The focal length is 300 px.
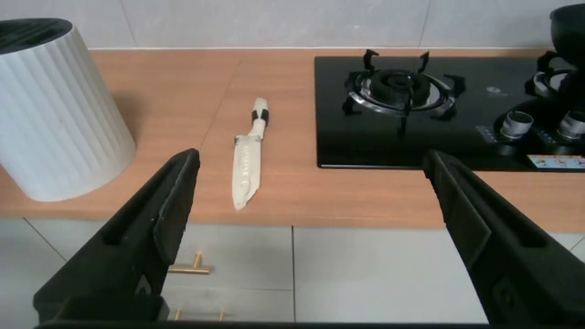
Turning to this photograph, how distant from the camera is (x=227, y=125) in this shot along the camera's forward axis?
533mm

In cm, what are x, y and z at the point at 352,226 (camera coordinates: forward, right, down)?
(40.6, 8.0, 8.5)

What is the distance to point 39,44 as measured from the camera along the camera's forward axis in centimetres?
32.6

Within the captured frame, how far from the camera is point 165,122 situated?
1.798ft

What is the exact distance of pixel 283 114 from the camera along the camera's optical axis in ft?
1.81

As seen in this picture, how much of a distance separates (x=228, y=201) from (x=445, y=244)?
0.32 metres

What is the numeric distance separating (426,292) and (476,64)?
0.52m

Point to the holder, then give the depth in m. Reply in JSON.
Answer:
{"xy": [55, 109], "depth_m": 0.354}

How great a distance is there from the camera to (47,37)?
343mm

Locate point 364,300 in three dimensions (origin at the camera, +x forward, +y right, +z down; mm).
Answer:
(566, 134, 259)

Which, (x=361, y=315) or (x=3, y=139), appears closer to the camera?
(x=3, y=139)

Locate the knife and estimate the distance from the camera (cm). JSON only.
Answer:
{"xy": [247, 157], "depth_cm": 45.8}

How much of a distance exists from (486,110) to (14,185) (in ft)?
2.62

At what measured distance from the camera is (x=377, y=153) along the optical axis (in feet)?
1.55

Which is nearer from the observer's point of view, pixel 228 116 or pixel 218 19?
pixel 228 116

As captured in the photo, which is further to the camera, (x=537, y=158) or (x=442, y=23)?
(x=442, y=23)

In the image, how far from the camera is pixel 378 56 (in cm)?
74.1

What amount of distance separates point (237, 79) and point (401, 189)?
16.47 inches

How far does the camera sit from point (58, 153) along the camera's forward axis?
378 mm
